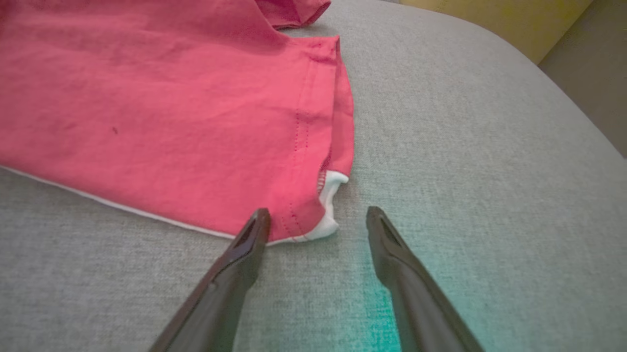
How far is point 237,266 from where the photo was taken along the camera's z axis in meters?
0.075

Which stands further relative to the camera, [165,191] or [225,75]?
[225,75]

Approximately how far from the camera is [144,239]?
91mm

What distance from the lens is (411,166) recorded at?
0.132m

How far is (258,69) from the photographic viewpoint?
14.3 centimetres

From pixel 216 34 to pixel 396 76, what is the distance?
0.124 m

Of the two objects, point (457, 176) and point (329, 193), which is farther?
point (457, 176)

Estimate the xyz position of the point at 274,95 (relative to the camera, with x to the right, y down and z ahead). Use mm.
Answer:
(-22, -54, 130)

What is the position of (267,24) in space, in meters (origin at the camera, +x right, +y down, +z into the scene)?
(-0.029, -0.107, 0.149)

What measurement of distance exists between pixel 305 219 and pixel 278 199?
0.015 metres

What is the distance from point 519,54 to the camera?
0.963 feet

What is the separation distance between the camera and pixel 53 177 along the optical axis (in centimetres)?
9.0

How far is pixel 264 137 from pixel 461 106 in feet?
0.478

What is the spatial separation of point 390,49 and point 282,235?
186 mm

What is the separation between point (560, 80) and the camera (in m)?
0.467

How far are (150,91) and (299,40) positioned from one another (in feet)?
0.326

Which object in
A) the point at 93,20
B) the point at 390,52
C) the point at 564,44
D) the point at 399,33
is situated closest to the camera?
the point at 93,20

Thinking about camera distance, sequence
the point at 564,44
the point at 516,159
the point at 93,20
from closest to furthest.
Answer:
the point at 93,20 < the point at 516,159 < the point at 564,44

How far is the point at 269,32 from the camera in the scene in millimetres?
152

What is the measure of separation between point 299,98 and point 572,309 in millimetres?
170

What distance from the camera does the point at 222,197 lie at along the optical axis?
0.339 ft

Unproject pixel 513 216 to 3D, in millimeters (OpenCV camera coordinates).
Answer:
(108, 11, 128)

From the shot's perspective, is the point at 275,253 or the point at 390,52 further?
the point at 390,52
